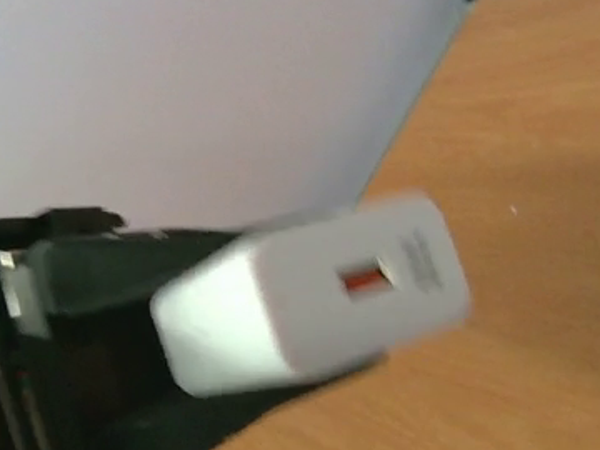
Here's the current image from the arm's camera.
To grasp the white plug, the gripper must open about 2.9 centimeters.
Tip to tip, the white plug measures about 6.8 centimeters.
